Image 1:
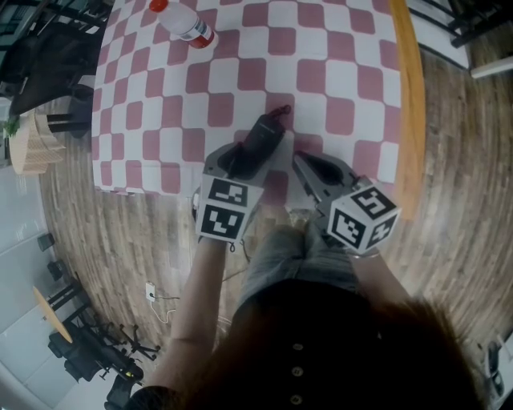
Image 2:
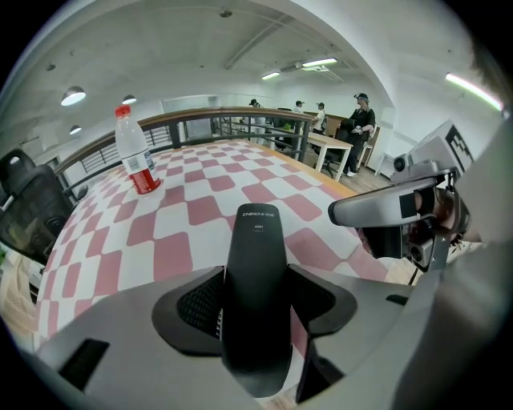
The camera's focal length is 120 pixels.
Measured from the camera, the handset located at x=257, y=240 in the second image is 0.115m away.
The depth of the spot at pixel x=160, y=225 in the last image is 0.201m.
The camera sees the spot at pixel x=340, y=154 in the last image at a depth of 1.759m.
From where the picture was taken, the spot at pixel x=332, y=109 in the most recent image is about 3.117m away.
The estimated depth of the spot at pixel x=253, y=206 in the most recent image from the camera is 0.138m.
